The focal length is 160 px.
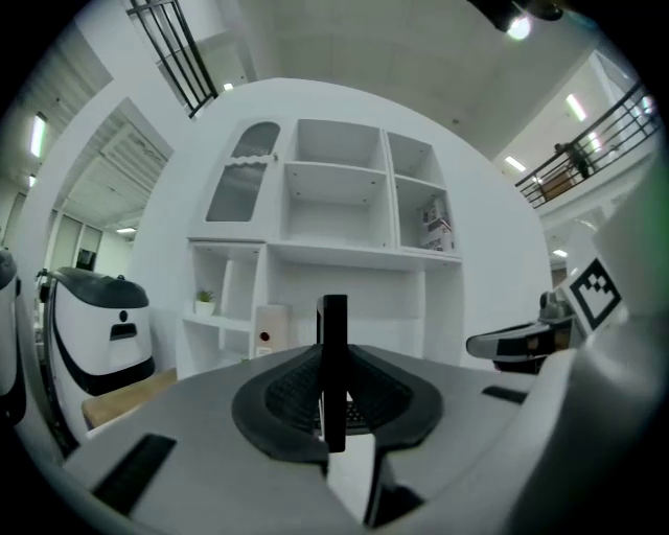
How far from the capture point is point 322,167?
0.539m

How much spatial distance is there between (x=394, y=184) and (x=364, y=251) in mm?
306

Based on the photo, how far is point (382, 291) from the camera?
29.06 inches

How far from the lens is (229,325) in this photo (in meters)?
0.403

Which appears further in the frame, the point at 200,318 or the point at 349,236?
the point at 349,236

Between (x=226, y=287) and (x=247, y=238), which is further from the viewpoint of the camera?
(x=226, y=287)

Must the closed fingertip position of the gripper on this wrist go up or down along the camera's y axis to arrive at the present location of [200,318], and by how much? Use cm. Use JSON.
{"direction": "down", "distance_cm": 11.0}

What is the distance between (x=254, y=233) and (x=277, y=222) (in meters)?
0.117

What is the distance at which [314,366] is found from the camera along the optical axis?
9.1 centimetres

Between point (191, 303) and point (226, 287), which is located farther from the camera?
point (226, 287)

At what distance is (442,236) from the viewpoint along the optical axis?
55.4 cm

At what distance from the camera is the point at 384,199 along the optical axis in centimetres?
56.4

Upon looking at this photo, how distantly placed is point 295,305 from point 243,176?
57.5 cm

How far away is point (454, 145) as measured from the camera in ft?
3.266

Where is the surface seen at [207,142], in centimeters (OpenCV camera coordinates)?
(-105.7, -104.9, 90.2)

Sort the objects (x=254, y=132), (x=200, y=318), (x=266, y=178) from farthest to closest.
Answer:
1. (x=254, y=132)
2. (x=266, y=178)
3. (x=200, y=318)

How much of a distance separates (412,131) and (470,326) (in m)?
1.485

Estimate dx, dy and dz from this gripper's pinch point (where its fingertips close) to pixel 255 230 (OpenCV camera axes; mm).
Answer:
(-245, -166, 336)

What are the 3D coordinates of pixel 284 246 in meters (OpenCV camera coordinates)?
(-0.151, -0.066, 0.475)

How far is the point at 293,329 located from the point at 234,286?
340 millimetres

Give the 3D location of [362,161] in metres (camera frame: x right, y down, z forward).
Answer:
(0.168, -0.621, 0.816)

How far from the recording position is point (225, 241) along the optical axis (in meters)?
0.448

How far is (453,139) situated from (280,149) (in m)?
1.596

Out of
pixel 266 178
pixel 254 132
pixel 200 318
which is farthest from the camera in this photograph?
pixel 254 132

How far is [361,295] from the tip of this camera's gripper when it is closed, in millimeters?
634

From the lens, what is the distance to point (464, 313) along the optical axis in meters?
0.465

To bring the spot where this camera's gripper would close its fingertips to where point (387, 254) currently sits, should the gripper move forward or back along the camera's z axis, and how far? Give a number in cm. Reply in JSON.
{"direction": "forward", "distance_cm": 38.4}
